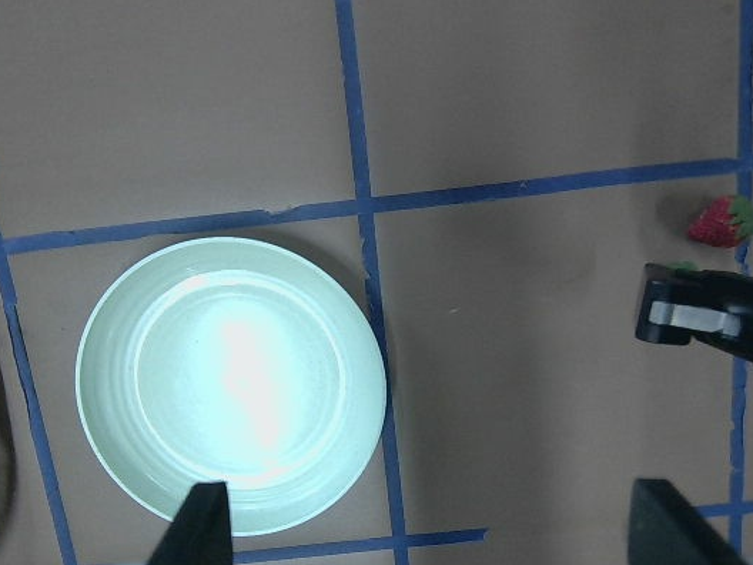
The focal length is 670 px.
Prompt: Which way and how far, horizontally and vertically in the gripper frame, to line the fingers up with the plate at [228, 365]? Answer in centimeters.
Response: It's 11.8 cm left and 3.9 cm down.

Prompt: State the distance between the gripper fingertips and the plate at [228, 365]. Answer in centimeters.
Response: The gap is 30.2 cm.

